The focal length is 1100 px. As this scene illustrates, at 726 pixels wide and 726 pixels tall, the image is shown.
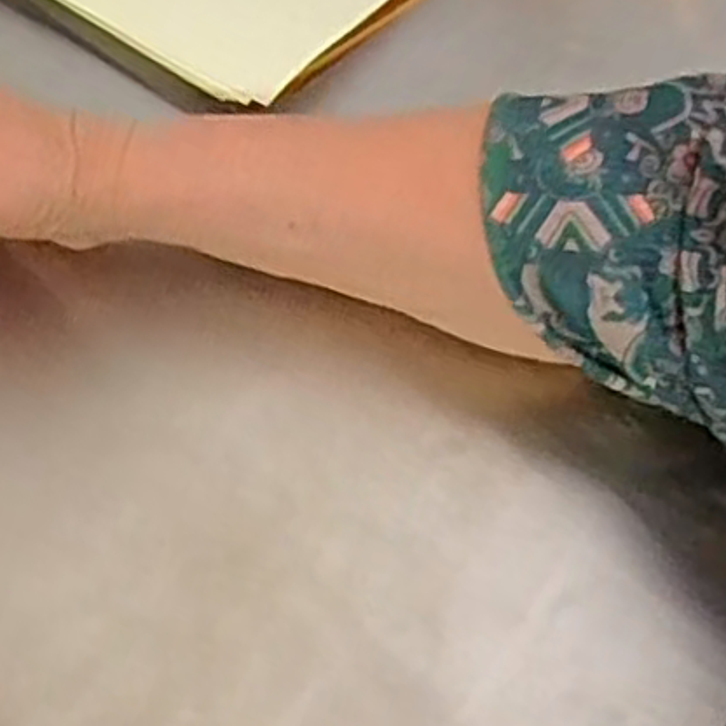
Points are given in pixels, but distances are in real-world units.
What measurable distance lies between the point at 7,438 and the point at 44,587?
2.49 inches

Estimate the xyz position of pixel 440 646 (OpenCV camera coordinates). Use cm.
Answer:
(2.3, 8.8, 34.9)

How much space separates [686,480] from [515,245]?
10.6cm

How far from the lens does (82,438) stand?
0.390m

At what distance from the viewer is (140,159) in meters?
0.369

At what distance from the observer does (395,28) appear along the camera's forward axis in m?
0.499

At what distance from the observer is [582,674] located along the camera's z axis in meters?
0.346

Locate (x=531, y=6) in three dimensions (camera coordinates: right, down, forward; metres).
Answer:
(0.077, -0.166, 0.514)

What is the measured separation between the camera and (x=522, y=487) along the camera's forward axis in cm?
38.4

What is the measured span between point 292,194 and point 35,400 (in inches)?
4.89

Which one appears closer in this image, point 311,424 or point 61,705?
point 61,705

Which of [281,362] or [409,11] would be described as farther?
[409,11]

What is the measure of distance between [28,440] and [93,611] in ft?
0.241

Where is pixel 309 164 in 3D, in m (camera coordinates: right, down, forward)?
(-0.019, -0.069, 0.379)

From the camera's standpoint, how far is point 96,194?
1.230 ft

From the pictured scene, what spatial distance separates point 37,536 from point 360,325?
0.456 feet

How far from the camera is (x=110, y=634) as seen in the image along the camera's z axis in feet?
1.141

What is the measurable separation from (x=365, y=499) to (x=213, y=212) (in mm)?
113

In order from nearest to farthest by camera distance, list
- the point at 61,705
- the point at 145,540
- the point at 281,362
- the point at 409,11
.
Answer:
1. the point at 61,705
2. the point at 145,540
3. the point at 281,362
4. the point at 409,11

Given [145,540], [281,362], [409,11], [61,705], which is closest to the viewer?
[61,705]

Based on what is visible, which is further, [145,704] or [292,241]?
[292,241]

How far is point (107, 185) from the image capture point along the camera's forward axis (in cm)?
37.3

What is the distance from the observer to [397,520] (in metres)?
0.371
